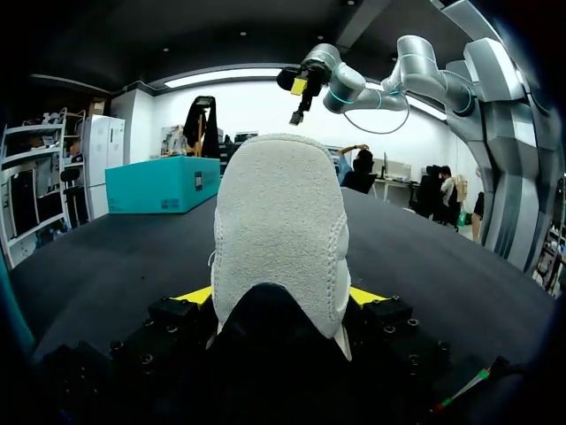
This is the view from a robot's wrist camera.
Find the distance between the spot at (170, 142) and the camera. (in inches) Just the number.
113.7
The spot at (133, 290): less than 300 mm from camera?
Yes
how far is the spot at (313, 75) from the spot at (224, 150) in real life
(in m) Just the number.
2.570
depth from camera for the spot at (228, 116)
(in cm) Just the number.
288.5
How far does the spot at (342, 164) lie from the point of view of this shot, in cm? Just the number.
210.4
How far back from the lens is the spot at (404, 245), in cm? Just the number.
25.9
